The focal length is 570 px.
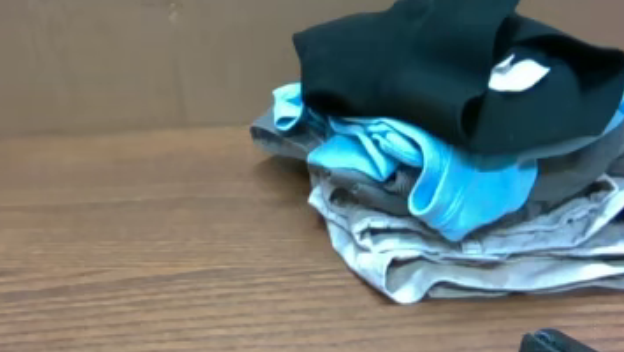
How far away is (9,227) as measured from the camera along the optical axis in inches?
17.97

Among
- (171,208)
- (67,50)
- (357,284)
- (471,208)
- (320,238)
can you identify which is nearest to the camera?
(471,208)

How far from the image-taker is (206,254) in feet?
1.387

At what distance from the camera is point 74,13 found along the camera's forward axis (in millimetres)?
554

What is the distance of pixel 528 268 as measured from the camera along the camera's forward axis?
1.241 ft

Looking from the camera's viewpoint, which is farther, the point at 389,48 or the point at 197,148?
the point at 197,148

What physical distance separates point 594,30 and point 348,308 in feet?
1.344

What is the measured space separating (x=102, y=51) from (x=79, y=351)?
0.346 meters

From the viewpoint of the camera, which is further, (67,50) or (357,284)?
(67,50)

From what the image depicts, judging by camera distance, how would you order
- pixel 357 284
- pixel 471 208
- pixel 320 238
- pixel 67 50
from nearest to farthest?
pixel 471 208, pixel 357 284, pixel 320 238, pixel 67 50

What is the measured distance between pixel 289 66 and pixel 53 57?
0.252 m

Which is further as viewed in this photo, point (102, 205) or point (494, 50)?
point (102, 205)

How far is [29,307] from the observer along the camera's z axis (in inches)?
14.64

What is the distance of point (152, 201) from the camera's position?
49.0cm

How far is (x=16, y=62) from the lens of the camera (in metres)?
0.577

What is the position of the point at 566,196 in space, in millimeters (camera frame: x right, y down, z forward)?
(167, 13, 399)

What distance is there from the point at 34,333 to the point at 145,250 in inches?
3.99

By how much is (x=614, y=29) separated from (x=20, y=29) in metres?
0.604

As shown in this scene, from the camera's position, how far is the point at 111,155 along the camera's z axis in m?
0.569

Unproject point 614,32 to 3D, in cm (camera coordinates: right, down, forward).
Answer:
(29.9, -14.3, 59.5)

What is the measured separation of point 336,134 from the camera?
1.340ft

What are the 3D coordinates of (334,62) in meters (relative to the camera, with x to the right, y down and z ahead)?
(0.015, -0.080, 0.402)

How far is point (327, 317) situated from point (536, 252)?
0.455 ft
